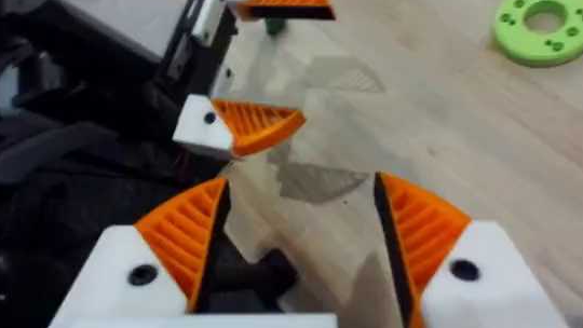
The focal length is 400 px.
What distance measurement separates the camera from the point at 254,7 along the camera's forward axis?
1.111ft

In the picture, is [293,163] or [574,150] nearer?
[574,150]

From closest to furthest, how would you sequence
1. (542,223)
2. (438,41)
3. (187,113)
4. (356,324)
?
(187,113) → (542,223) → (356,324) → (438,41)

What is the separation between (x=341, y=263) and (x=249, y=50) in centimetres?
31.3

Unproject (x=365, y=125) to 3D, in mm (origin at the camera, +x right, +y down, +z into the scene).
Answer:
(85, -44, 454)

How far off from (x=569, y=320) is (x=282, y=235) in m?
0.283

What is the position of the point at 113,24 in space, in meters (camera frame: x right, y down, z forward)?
(-0.133, -0.104, 0.294)

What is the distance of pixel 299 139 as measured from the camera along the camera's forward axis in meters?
0.483

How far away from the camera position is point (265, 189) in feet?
1.597

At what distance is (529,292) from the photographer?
0.319 feet

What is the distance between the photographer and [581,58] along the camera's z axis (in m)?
0.383

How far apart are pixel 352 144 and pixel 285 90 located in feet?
0.392

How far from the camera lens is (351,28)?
1.613ft

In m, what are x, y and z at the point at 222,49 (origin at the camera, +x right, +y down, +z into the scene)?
(-0.061, -0.102, 0.348)

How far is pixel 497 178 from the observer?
0.386m

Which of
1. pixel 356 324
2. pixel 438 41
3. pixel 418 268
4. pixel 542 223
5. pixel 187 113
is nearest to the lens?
pixel 418 268

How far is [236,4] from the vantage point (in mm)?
341

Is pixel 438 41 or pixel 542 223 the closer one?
pixel 542 223

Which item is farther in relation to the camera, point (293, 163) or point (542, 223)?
point (293, 163)

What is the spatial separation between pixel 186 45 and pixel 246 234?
0.244 metres

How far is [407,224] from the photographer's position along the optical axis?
13.0 centimetres

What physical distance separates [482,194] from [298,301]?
0.222m

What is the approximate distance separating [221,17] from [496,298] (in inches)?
12.25
